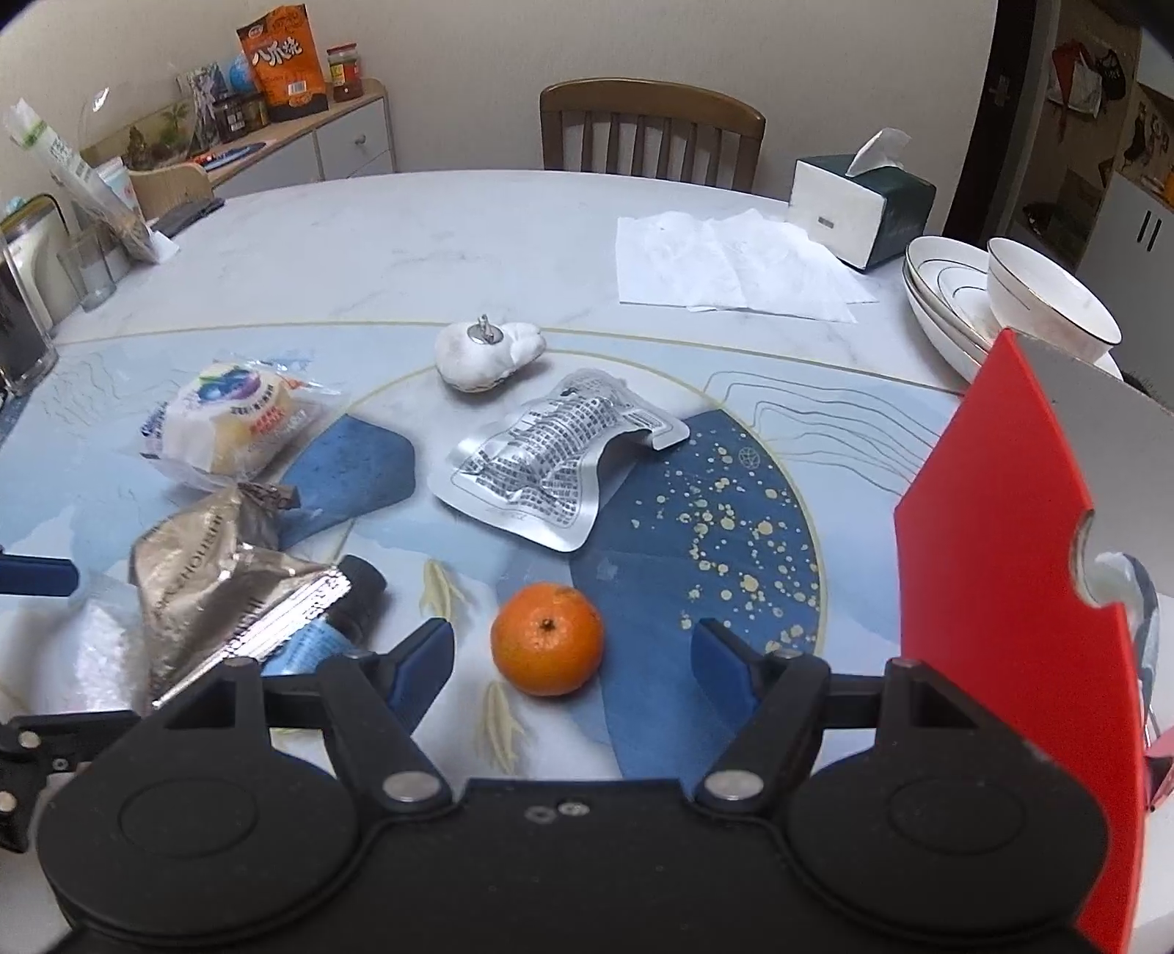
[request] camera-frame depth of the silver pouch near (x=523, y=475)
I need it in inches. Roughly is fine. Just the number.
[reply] 9
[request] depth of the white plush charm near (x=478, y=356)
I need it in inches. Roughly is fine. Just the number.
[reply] 10
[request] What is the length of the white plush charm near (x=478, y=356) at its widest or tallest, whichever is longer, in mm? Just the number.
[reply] 57
